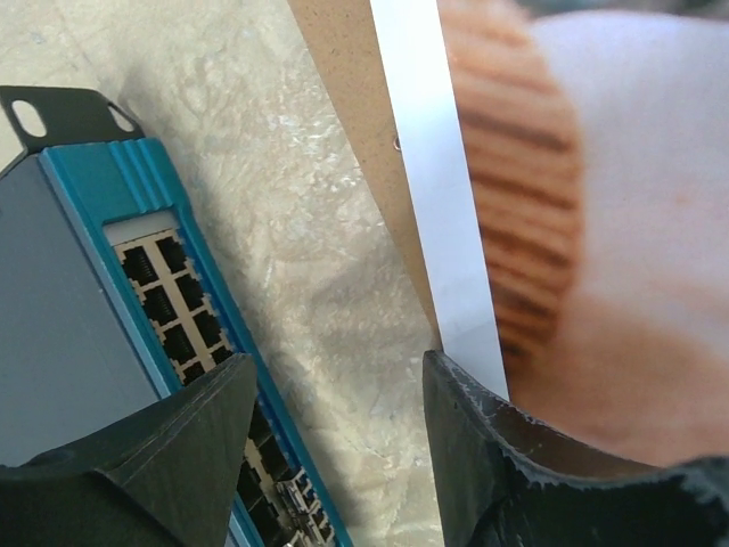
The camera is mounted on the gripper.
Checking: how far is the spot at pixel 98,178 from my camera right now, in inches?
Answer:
Around 5.8in.
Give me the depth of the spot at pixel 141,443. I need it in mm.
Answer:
That's 78mm.
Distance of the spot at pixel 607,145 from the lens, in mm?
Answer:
Estimated at 110mm.
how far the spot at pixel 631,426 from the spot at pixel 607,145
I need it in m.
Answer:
I get 0.073m.
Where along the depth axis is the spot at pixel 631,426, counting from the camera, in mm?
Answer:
About 127mm from the camera.
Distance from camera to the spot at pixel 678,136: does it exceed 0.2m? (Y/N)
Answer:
N
